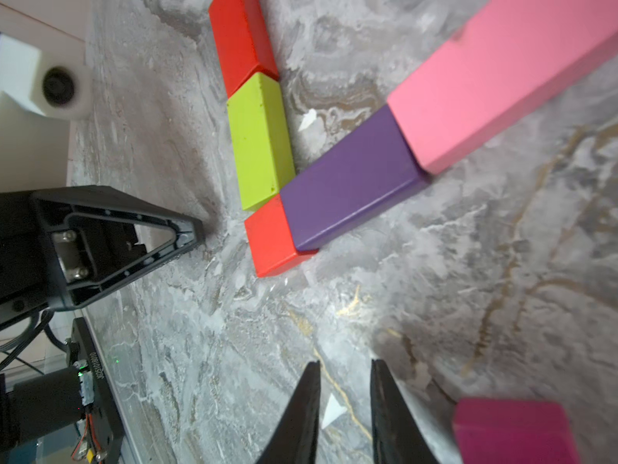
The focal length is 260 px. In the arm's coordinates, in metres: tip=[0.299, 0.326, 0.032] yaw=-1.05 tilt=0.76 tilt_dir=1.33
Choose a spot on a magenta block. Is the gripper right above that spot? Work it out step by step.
Magenta block: at (513, 429)
Where the gripper would land: (373, 358)
Gap right in the picture ≈ 0.051 m
Gap up in the picture ≈ 0.001 m
Picture right, in the arm's axes = (cos(yaw), sin(yaw)) = (cos(-1.05), sin(-1.05)) = (0.498, -0.867)
Picture up, in the arm's axes = (-sin(yaw), cos(yaw)) = (0.867, 0.498)
Move = gap right · picture right + gap up · picture up = 0.051 · (0.498, -0.867) + 0.001 · (0.867, 0.498) = (0.026, -0.044) m
Goal = tip + move = (0.299, 0.326) + (0.026, -0.044) = (0.325, 0.282) m
Length of the move = √(0.026² + (-0.044)²) = 0.051 m
Lined up (within 0.02 m)? 0.051 ≥ 0.02, so no
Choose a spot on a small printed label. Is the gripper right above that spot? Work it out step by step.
Small printed label: at (97, 365)
Where the gripper would land: (373, 358)
Gap right in the picture ≈ -0.384 m
Gap up in the picture ≈ -0.101 m
Picture right, in the arm's axes = (cos(yaw), sin(yaw)) = (cos(-1.05), sin(-1.05)) = (0.498, -0.867)
Picture up, in the arm's axes = (-sin(yaw), cos(yaw)) = (0.867, 0.498)
Move = gap right · picture right + gap up · picture up = -0.384 · (0.498, -0.867) + (-0.101) · (0.867, 0.498) = (-0.279, 0.283) m
Goal = tip + move = (0.299, 0.326) + (-0.279, 0.283) = (0.020, 0.609) m
Length of the move = √((-0.279)² + 0.283²) = 0.397 m
Lined up (within 0.02 m)? 0.397 ≥ 0.02, so no
